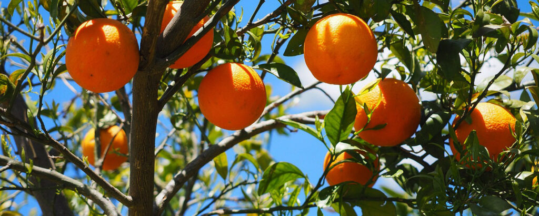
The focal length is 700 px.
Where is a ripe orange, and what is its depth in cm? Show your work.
Location: (340, 49)
Endpoints: (304, 56), (376, 42)
Apparent size = sqrt((376 - 304)^2 + (56 - 42)^2) = 73 px
Actual size: about 7.4 cm
Depth = focal length * actual size / apparent size = 700 * 7.4 / 73 = 71.0 cm
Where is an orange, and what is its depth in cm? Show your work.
Location: (102, 55)
Endpoints: (80, 85), (125, 25)
Apparent size = sqrt((125 - 80)^2 + (85 - 25)^2) = 75 px
Actual size: about 7.2 cm
Depth = focal length * actual size / apparent size = 700 * 7.2 / 75 = 67.2 cm
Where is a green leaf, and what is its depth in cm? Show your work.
Location: (341, 117)
Endpoints: (333, 145), (350, 89)
Apparent size = sqrt((350 - 333)^2 + (145 - 89)^2) = 59 px
Actual size: about 6.7 cm
Depth = focal length * actual size / apparent size = 700 * 6.7 / 59 = 79.5 cm
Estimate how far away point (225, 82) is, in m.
0.74
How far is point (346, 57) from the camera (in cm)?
70.4
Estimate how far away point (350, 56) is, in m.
0.70
